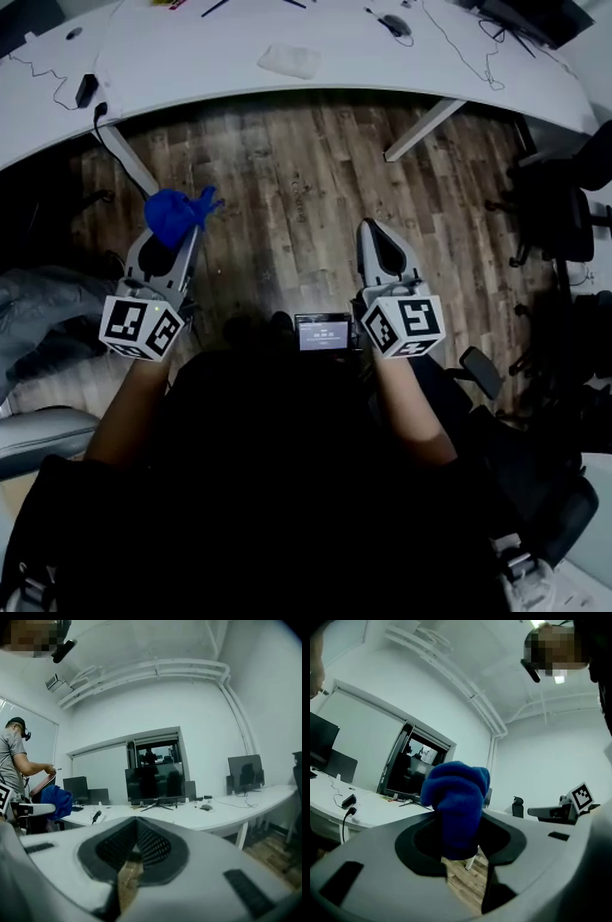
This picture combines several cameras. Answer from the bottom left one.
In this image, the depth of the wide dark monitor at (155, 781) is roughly 94.6 cm.
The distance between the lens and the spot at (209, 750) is 116.3 cm.
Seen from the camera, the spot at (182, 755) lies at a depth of 134.0 cm.
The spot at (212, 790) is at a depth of 110.9 cm.
